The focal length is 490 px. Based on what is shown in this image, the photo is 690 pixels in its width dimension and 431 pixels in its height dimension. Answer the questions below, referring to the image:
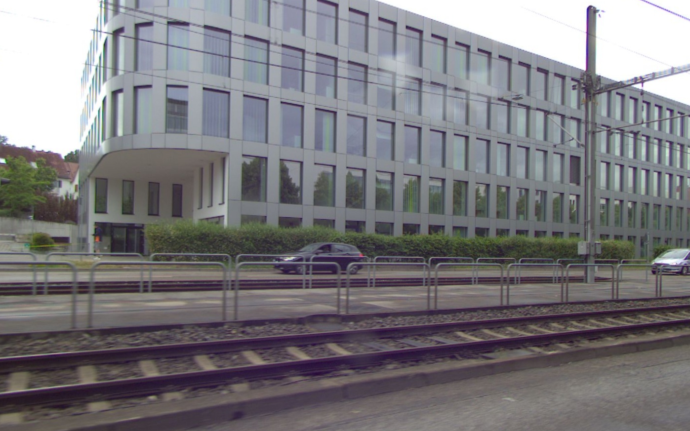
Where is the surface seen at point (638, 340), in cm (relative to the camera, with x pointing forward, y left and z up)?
(731, -433, -178)

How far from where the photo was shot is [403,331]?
8189 mm

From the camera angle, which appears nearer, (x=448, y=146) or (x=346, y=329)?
(x=346, y=329)

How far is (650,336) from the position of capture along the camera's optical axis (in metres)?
7.59

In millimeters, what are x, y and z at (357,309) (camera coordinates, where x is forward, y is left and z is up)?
(9267, -232, -1741)

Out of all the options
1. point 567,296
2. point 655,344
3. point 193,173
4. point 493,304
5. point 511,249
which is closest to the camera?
point 655,344

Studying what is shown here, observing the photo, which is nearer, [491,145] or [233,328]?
[233,328]

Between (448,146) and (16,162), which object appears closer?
(448,146)

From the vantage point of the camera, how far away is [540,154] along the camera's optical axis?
45.8 meters

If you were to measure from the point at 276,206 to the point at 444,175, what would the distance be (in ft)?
48.4

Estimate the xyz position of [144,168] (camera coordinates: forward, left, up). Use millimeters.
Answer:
(36034, 15018, 3389)

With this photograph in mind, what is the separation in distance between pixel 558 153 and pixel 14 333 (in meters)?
48.0

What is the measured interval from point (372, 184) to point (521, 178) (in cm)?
1625

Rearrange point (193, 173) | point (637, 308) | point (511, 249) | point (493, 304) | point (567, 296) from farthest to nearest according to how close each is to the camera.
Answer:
point (193, 173)
point (511, 249)
point (567, 296)
point (637, 308)
point (493, 304)

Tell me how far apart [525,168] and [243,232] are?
1154 inches

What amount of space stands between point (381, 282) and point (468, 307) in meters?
5.73

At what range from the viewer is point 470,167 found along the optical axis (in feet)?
131

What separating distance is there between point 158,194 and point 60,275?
27554mm

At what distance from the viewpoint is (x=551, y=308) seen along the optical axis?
455 inches

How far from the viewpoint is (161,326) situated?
707 centimetres

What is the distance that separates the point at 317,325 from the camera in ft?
27.6

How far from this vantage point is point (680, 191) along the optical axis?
5908cm

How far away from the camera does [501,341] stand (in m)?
7.26
